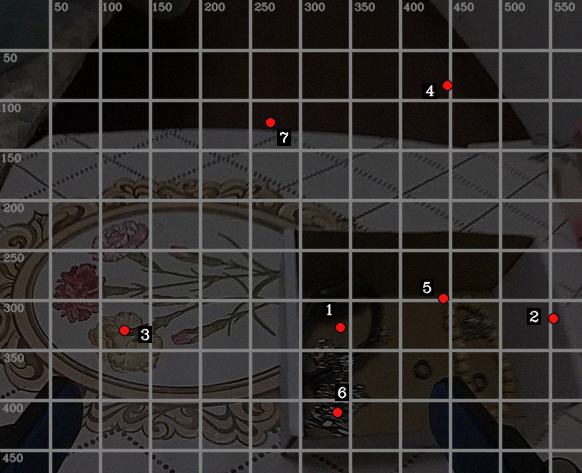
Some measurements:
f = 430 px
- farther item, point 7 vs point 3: point 7
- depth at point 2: 23.2 centimeters
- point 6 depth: 24.3 centimeters
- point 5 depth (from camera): 30.1 centimeters
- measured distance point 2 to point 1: 14.5 centimeters
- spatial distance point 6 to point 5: 11.9 centimeters
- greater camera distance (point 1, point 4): point 4
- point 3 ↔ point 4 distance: 134.1 centimeters
